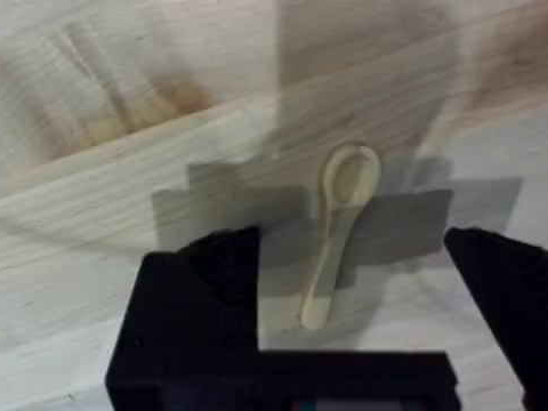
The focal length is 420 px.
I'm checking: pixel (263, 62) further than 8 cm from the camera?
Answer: Yes.
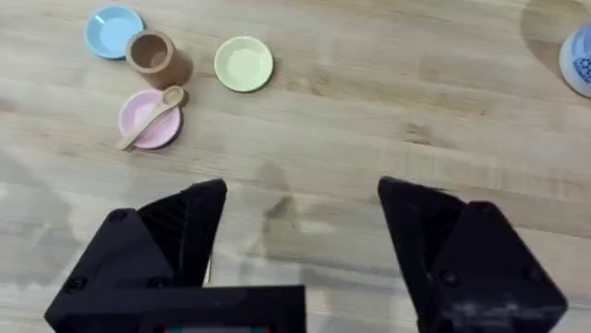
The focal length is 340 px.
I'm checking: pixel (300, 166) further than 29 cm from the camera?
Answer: Yes.
